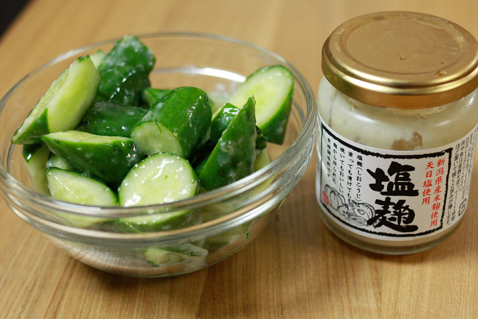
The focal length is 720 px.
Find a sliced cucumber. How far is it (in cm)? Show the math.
Position in the image: (95, 154)
Edge pixels: (41, 138), (137, 162)
Size in the image = sqrt((137 - 41)**2 + (162 - 138)**2) = 99 px
Physical size ~ 4.3 cm
Depth = focal length * physical size / size in the image = 720 * 4.3 / 99 = 31.3 cm
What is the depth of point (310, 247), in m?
0.354
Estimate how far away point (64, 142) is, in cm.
30.9
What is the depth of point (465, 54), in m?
0.302
